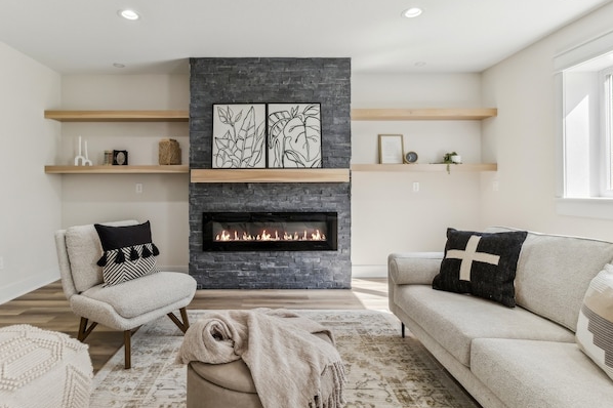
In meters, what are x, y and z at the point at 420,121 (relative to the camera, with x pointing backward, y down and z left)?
(-4.15, -1.03, -1.43)

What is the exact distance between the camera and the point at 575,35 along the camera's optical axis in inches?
111

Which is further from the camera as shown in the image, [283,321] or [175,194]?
[175,194]

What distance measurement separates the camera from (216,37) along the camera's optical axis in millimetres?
3151

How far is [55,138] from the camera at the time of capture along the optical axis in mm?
4042

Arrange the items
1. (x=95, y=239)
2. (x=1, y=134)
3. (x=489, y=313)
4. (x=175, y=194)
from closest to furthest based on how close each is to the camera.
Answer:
(x=489, y=313) → (x=95, y=239) → (x=1, y=134) → (x=175, y=194)

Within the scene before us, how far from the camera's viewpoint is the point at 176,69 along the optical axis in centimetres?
396

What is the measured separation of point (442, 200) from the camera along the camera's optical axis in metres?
4.20

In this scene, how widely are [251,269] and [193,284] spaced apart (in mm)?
1258

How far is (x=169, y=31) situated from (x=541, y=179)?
376cm

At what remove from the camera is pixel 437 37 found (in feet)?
10.4

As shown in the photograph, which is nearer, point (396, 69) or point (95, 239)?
point (95, 239)

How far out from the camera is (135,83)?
4109 millimetres

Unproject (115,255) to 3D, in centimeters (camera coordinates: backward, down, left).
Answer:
(-229, 36, 133)

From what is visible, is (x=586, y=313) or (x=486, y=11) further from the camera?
(x=486, y=11)

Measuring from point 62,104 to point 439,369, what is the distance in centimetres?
493

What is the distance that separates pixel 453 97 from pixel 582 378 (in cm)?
371

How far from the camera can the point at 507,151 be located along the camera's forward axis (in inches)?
145

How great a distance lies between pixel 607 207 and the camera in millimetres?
2521

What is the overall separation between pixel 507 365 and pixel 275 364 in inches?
35.1

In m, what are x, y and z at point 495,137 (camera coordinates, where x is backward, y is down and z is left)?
(-3.91, -0.77, -2.22)

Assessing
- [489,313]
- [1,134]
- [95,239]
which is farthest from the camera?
[1,134]

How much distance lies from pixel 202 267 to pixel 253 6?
8.61 ft
